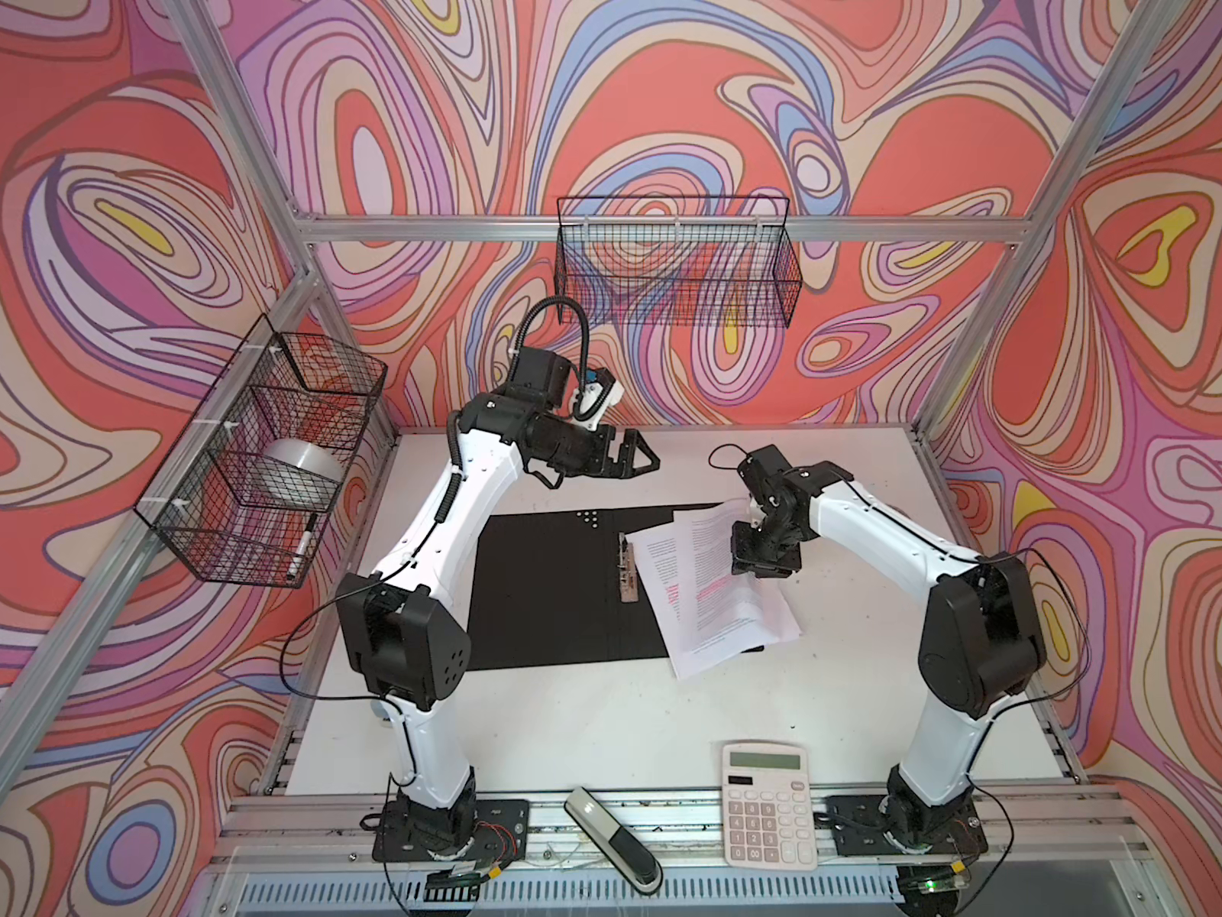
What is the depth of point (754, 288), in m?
1.044
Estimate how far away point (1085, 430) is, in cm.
82.5
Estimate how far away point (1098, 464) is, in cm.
80.6
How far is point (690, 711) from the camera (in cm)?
85.6
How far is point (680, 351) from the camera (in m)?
1.139
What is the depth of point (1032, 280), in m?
0.955
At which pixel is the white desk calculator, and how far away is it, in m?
(768, 818), 0.739 m
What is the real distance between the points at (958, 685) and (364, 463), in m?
1.119
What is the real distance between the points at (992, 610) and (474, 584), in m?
0.771
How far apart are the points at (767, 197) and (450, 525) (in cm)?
76.1
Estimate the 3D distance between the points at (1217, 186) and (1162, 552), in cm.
43.3
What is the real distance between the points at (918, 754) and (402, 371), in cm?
109.5
